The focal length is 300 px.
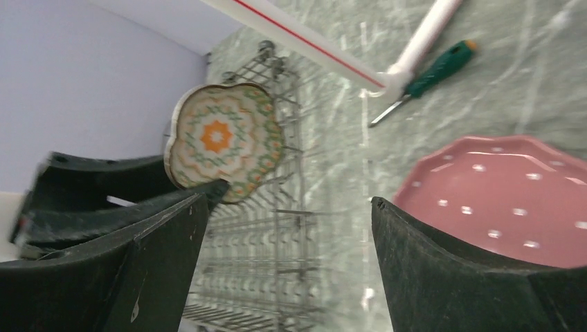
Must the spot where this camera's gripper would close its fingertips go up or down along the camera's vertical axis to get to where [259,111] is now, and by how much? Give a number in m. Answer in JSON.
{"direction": "up", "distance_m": 0.062}

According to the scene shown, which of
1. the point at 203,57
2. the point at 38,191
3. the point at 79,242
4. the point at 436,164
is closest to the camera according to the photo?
the point at 79,242

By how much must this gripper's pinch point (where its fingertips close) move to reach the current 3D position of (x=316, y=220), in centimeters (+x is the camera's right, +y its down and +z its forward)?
(3.4, 7.2, 33.7)

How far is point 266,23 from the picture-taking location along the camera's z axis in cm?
24.7

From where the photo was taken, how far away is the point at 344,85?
1.611 feet

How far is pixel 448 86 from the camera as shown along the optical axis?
1.223 feet

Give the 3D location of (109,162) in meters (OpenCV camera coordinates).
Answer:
(-0.154, -0.001, 0.241)

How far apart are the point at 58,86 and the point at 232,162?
0.64 metres

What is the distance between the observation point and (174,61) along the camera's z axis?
0.84m

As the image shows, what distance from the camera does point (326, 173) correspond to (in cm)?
48.8

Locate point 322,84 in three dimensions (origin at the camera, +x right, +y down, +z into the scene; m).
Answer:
(0.041, -0.141, 0.527)

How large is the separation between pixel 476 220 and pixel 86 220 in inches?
13.09

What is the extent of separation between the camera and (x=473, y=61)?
1.170 ft

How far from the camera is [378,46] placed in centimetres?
45.6

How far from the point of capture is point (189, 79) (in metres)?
0.87

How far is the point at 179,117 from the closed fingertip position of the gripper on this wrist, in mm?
117

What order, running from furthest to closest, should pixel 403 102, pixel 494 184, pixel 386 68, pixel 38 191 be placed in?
pixel 386 68
pixel 403 102
pixel 494 184
pixel 38 191

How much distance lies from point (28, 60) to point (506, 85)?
846mm

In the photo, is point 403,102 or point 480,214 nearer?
point 480,214

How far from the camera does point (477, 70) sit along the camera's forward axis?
1.157 feet

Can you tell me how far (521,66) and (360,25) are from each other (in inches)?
9.84

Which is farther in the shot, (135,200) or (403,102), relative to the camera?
(403,102)

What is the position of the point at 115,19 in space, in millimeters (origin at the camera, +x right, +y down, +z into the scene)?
(-458, -365, 744)

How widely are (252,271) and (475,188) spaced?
42.1cm

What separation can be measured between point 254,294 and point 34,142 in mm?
543

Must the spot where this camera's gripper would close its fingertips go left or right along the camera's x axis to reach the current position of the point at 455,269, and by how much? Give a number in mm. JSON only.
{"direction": "right", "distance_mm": 42}
